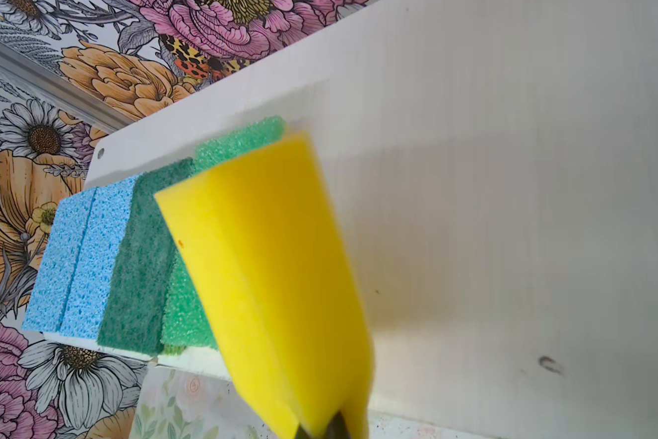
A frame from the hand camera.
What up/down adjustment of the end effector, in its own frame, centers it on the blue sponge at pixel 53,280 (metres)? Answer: Shift 0.08 m down.
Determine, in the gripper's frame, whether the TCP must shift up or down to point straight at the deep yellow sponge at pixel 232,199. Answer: Shift up.
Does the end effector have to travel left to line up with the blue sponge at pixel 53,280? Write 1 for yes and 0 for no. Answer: 1
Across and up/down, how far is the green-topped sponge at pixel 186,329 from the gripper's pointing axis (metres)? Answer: Go 0.07 m left and 0.03 m down.
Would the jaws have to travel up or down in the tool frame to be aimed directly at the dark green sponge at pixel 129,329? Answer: Move down.
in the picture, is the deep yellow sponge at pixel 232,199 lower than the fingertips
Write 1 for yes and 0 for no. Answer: 0.
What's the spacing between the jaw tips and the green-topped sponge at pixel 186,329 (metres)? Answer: approx 0.11 m
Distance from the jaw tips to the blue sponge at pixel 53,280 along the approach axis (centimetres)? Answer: Estimated 18 cm.
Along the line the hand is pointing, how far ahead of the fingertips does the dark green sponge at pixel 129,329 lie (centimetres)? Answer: About 10 cm.
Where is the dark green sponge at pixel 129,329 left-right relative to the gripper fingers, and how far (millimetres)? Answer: From here, 120 mm left.
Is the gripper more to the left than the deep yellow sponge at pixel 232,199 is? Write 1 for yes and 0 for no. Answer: 0
